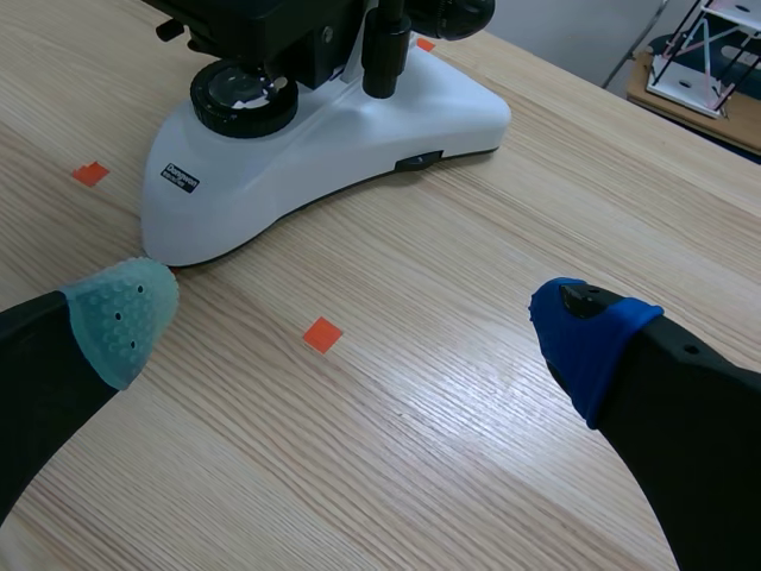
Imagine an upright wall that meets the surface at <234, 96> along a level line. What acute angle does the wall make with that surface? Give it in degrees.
88 deg
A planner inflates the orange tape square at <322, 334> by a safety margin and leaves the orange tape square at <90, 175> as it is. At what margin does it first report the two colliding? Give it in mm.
194 mm
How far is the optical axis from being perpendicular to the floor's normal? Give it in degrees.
59 deg
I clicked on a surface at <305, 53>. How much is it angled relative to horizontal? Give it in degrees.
81 deg
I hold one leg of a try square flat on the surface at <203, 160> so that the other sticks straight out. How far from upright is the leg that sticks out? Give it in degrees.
26 deg
